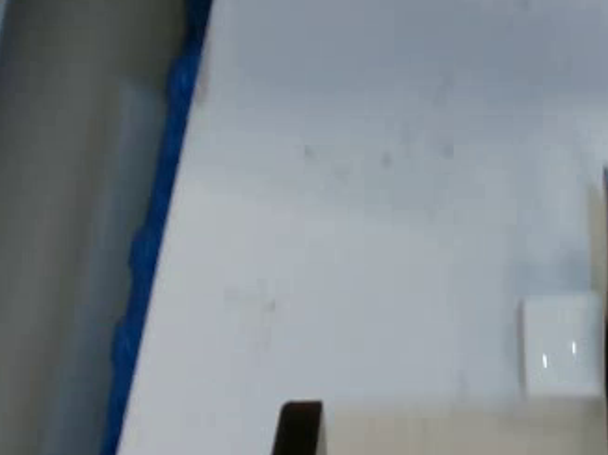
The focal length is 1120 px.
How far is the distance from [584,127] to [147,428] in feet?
0.59

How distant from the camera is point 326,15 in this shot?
38.9cm

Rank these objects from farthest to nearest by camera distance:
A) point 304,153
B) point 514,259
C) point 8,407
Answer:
point 8,407 > point 304,153 > point 514,259

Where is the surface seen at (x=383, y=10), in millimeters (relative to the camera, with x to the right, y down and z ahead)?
(27, -74, 382)

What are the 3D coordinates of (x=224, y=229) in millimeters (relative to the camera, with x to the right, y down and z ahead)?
(-28, 1, 392)

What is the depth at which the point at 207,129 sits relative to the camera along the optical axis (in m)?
0.40

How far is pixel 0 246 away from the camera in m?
0.55

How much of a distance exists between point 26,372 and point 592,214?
37.0cm

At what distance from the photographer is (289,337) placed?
1.238 ft

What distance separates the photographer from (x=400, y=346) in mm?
363

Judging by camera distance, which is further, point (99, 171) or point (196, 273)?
point (99, 171)

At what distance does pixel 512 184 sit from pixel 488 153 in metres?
0.01

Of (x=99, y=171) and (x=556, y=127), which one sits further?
(x=99, y=171)

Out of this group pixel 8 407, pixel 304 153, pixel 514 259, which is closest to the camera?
pixel 514 259

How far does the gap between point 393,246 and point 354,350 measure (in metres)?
0.04

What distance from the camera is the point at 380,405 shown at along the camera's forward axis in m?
0.36

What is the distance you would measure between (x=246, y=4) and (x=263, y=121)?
0.143 feet

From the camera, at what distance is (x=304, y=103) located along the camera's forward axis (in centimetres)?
38.8

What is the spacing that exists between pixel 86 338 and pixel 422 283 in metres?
0.36

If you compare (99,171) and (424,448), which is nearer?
(424,448)

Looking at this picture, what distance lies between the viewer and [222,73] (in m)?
0.40

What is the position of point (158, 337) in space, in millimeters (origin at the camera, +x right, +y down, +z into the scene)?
(-50, 38, 394)

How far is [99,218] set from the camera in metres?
0.65
